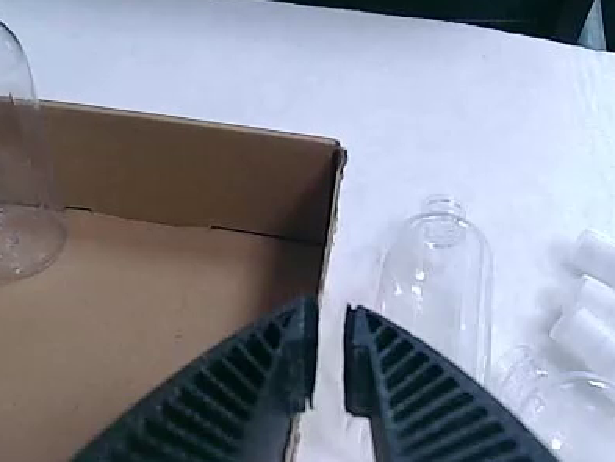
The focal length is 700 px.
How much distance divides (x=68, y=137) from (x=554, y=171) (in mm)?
220

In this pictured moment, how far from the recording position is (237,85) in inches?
14.84

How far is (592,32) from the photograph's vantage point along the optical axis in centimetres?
62.8

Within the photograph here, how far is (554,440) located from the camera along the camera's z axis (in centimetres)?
23.1

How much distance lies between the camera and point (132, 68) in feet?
1.256

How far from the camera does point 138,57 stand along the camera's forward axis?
39.1 centimetres

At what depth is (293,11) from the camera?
44.1cm

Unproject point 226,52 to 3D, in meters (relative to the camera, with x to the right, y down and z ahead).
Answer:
(-0.046, -0.101, 0.401)

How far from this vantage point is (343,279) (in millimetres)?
280

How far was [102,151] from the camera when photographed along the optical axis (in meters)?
0.274

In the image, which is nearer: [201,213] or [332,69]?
[201,213]

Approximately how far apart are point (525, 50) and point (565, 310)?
218mm

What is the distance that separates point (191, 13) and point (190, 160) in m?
0.195

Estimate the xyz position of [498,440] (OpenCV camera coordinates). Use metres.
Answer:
(0.026, 0.028, 0.094)

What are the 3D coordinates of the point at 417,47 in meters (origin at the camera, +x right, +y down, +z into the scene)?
(0.066, -0.110, 0.417)

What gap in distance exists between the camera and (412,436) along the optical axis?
96 millimetres

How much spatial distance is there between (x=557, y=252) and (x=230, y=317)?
14.1 cm

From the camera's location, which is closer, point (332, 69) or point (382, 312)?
point (382, 312)

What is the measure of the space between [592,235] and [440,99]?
13.0 cm

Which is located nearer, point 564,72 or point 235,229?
point 235,229
